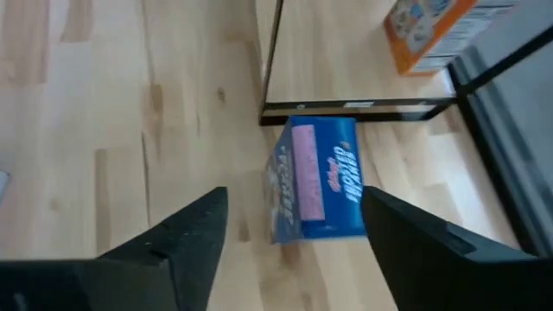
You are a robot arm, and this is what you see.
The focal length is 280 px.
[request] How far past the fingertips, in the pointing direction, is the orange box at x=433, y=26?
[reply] Estimated 16.4 cm.
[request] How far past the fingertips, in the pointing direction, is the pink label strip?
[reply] Estimated 4.7 cm.
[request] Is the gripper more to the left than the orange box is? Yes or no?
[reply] yes
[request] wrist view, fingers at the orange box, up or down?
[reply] Should be up.
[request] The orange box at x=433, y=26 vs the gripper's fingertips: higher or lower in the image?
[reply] In the image, the orange box at x=433, y=26 appears higher than the gripper's fingertips.
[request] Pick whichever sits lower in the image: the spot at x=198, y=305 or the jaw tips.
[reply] The spot at x=198, y=305 is lower in the image.
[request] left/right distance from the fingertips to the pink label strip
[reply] Probably 0.7 cm right.
